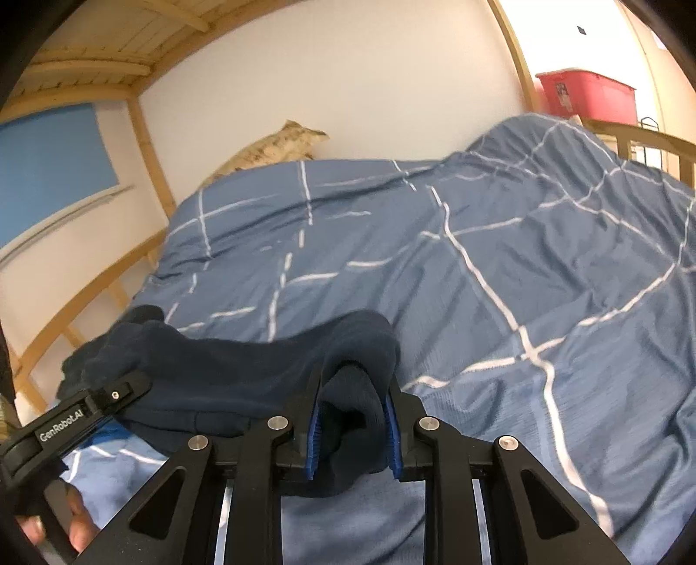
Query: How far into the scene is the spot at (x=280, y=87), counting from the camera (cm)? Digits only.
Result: 86.8
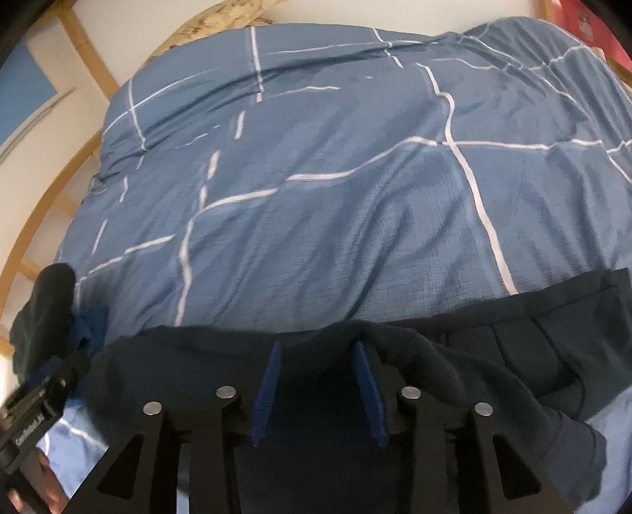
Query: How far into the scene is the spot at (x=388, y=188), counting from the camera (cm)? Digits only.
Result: 22.5
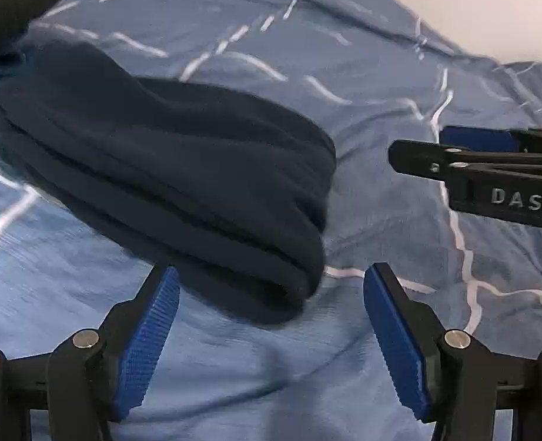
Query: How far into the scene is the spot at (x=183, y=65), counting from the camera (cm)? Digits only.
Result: 37.8
